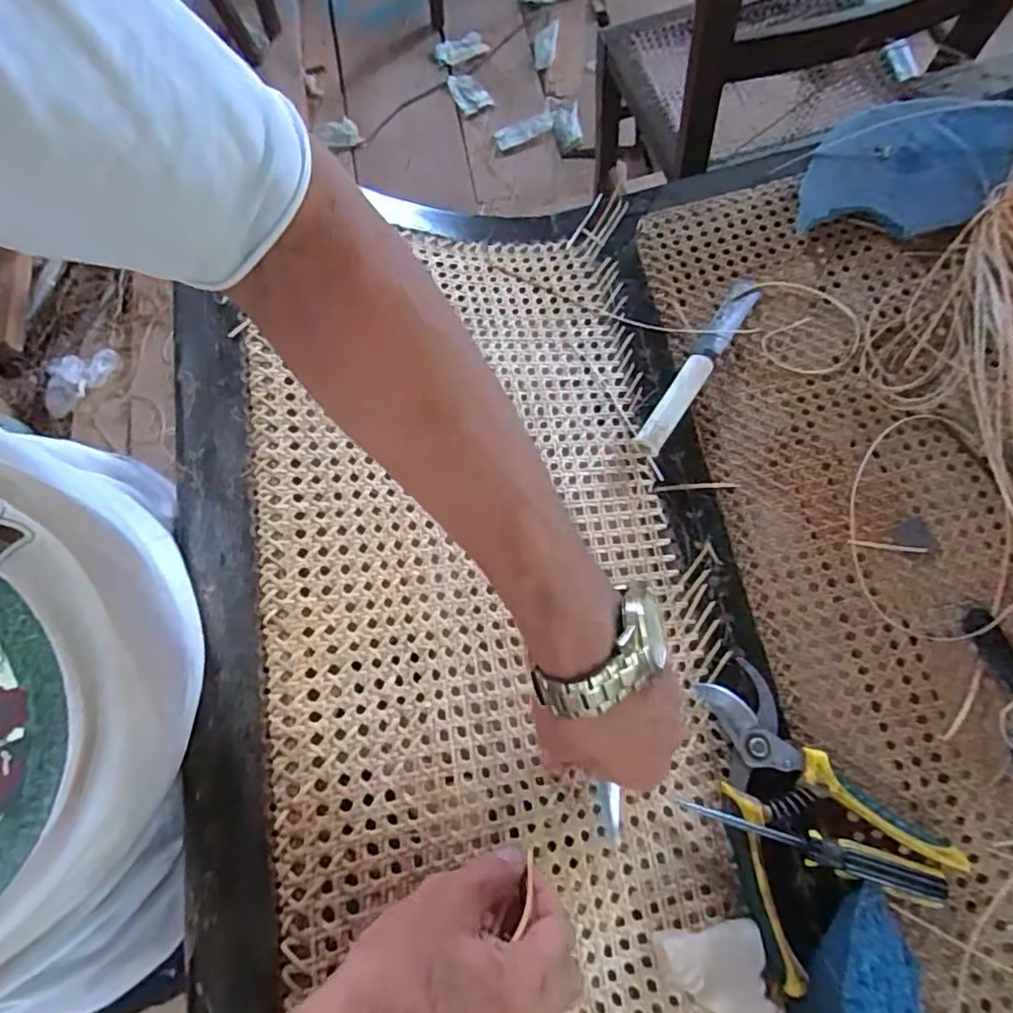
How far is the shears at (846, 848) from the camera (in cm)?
41.2
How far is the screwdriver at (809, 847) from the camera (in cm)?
40.2
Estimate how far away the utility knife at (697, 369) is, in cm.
51.9
